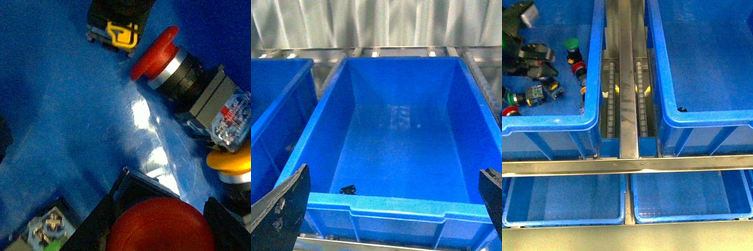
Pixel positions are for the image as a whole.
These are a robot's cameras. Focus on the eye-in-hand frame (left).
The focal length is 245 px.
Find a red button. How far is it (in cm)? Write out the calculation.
Location: (159, 247)
Opposite edges: (106, 245), (214, 245)
Apparent size = 214 - 106 = 108 px
True size ~ 3.5 cm
Distance = focal length * true size / apparent size = 245 * 3.5 / 108 = 7.9 cm
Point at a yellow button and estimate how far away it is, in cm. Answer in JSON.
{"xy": [239, 155], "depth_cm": 14.0}
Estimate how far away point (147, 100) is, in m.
0.155
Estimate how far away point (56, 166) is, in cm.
14.7
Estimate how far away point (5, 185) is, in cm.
14.2
